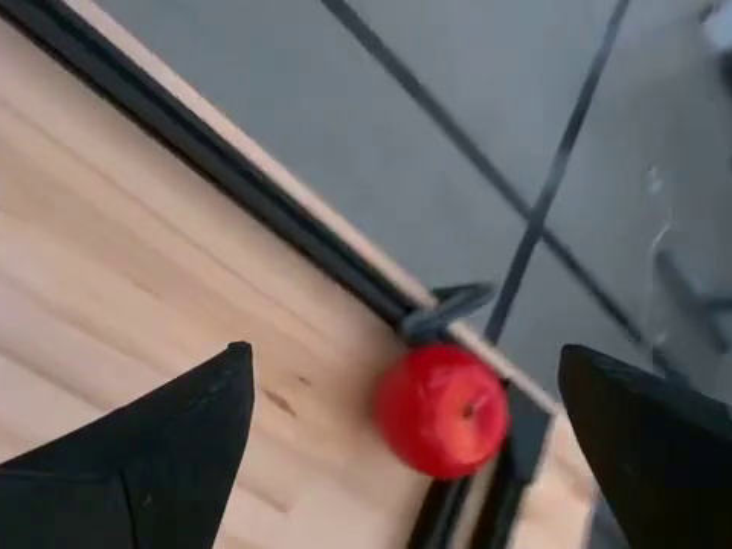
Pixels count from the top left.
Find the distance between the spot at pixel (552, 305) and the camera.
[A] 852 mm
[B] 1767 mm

[B]

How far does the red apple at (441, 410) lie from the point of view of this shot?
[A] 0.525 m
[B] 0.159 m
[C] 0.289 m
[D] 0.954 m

[C]

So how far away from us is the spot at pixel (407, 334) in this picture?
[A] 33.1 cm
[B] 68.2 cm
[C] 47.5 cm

[A]

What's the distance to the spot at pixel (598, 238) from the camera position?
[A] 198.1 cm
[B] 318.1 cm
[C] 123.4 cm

[A]

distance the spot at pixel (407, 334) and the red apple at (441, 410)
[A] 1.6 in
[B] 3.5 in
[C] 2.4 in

[C]

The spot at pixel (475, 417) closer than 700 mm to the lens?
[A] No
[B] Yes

[B]

